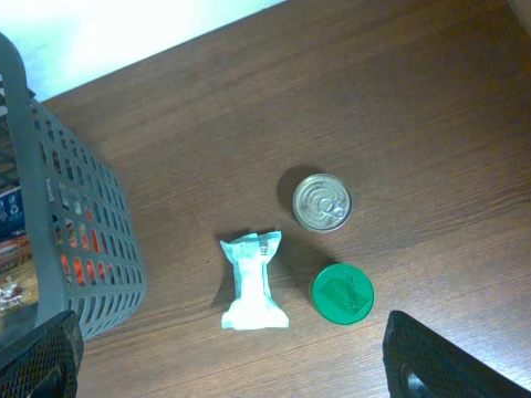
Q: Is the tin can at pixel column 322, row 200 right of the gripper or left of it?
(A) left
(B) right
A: (B) right
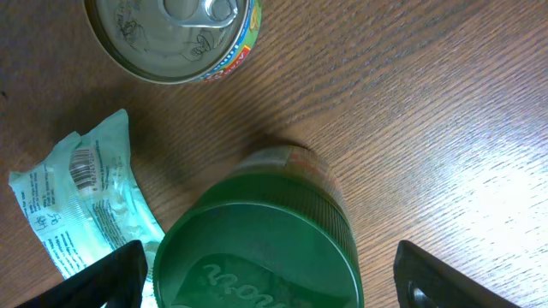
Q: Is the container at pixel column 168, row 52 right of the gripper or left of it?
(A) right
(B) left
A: (B) left
